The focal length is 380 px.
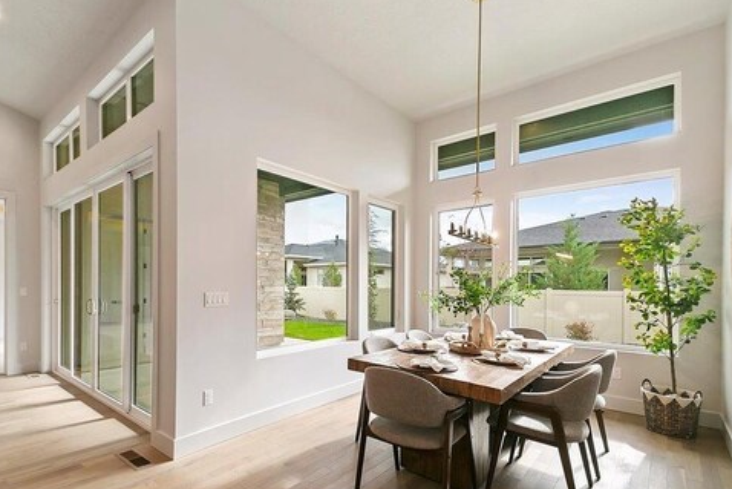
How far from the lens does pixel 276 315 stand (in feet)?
12.3

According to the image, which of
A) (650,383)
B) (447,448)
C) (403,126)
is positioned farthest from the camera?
(403,126)

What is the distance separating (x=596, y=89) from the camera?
15.1ft

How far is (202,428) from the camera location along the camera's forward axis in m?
2.82

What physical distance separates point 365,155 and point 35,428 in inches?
175

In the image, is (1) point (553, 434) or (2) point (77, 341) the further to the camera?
(2) point (77, 341)

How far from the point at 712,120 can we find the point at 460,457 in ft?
12.8

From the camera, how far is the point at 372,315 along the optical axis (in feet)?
16.3

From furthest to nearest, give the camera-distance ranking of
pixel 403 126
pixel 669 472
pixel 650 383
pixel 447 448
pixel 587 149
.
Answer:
1. pixel 403 126
2. pixel 587 149
3. pixel 650 383
4. pixel 669 472
5. pixel 447 448

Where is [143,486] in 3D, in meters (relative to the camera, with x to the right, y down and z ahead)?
(-1.47, 1.59, 2.25)

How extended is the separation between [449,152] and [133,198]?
13.7ft

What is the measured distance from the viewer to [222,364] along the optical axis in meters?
3.00

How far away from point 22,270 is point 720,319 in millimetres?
8134

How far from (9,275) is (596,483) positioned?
6.94m

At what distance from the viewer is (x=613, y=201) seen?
4458 millimetres

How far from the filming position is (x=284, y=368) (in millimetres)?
3543

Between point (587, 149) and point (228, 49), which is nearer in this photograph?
point (228, 49)

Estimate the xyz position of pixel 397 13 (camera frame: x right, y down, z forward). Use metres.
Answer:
(0.25, -2.10, 3.69)

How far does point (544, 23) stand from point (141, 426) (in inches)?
208

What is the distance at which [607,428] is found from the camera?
3646mm

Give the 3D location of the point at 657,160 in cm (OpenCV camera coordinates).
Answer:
(286, -81, 420)

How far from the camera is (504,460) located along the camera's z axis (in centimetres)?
286

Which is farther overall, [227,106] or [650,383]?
[650,383]
